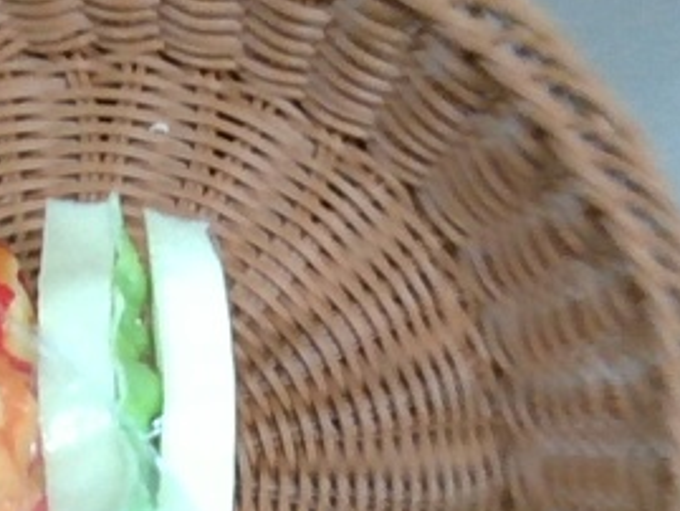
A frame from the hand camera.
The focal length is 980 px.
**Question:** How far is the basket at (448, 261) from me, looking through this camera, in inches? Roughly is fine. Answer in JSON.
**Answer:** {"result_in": 10}

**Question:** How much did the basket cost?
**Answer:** I can't tell its price from the photo.

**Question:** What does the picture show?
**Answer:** A close view of a round brown woven container holding a pale white and green item, with something orange and red at the left edge.

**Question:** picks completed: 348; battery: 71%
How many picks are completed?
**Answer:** 348 picks

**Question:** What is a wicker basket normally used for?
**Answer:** Holding or carrying things

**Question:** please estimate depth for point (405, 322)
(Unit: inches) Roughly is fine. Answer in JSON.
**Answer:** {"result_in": 10}

